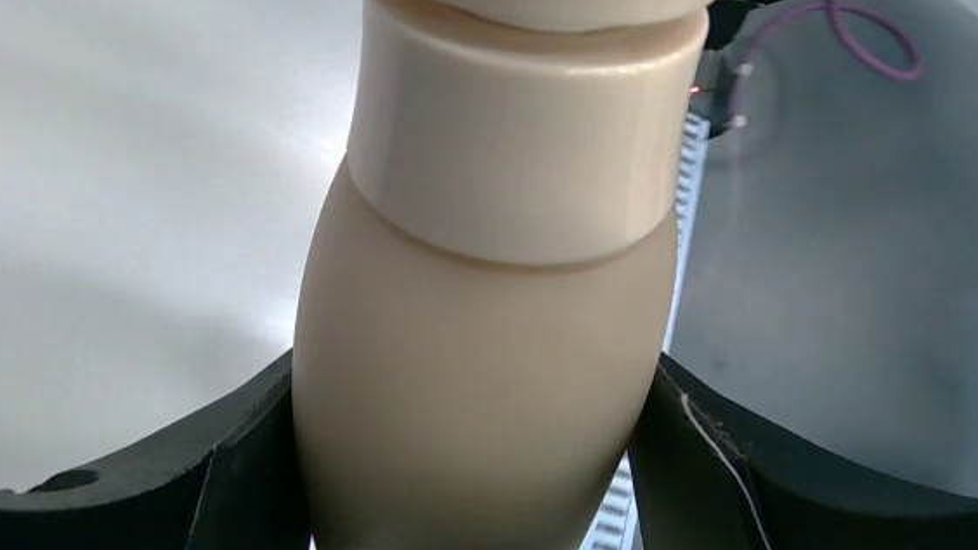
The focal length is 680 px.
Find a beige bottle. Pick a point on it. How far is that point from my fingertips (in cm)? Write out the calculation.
Where the fingertips would meet: pixel (481, 354), depth ≈ 14.9 cm
Beige bottle: pixel (484, 299), depth ≈ 8.1 cm
Ahead = object depth - fingertip depth = 8.1 - 14.9 = -6.8 cm
Right of the fingertips ≈ 0.1 cm
Down from the fingertips ≈ -1.5 cm
Total distance = √(ahead² + right² + down²) = √((-6.8)² + 0.1² + (-1.5)²) = 7.0 cm
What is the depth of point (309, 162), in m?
0.372
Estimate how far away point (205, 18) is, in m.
0.365
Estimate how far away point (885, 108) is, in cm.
59.3
